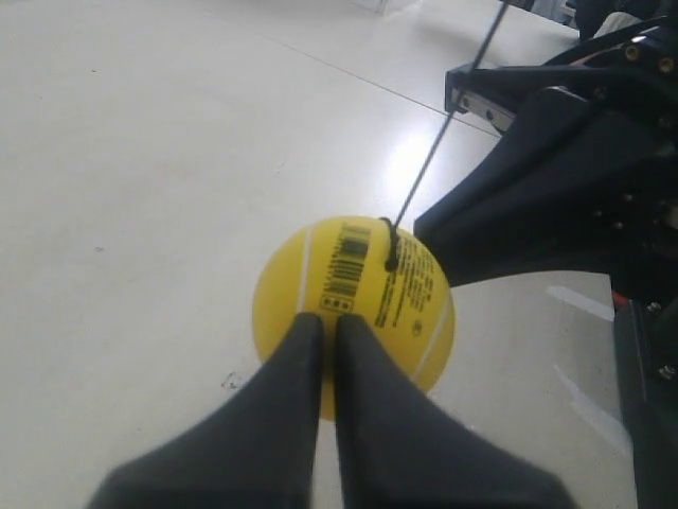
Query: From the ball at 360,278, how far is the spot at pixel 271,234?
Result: approx. 10.2 inches
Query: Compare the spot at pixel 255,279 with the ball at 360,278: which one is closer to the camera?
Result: the ball at 360,278
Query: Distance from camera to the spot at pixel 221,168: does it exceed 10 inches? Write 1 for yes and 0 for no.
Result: 1
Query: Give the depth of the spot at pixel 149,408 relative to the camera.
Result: approx. 10.0 inches
